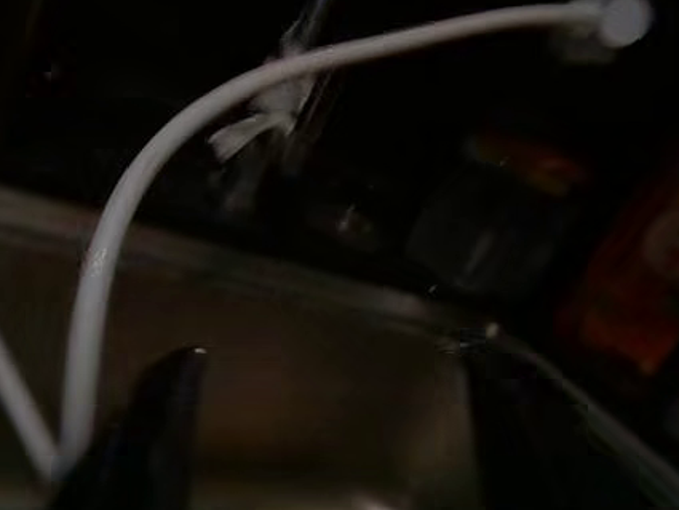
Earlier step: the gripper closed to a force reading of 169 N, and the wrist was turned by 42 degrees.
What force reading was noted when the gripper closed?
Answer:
169 N
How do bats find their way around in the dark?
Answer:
Many bats use echolocation, making high-pitched calls and listening for the echoes.
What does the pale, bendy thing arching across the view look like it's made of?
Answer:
It looks like it's made of smooth, flexible plastic or rubber.
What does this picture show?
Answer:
It shows a curved white cable or tube crossing a dark, cluttered space, with a dark pointed shape near the bottom and a blurry reddish-orange object on the right.
whether the white hose at pixel [147, 162] is farther from the viewer than the spot at pixel [262, 296]
(yes/no)
Answer:
No.
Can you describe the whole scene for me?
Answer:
The scene is very dim and blurry, with a pale cord-like object curving from the lower left to the upper right. Below it is a brownish surface with a lighter edge, and dark pointed shapes, possibly gripper fingers, stick up at the bottom. The background is mostly black, with a small whitish strip near the top and reddish-orange patches on the right.
